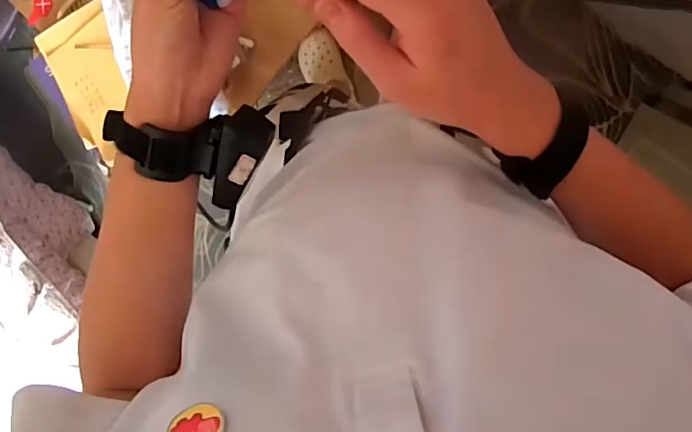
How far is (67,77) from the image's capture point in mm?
694

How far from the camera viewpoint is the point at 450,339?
9.28 inches

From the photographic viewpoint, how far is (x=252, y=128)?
352 mm

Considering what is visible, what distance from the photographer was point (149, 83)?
12.48 inches

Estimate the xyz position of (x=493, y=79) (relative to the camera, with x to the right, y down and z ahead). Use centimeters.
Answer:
(8.1, -7.3, 28.7)

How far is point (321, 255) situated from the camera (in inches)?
11.81

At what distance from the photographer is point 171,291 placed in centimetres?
37.0

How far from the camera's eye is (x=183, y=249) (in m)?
0.370

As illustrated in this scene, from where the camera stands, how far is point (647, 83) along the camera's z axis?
1.297 m

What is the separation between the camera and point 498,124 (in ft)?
0.988
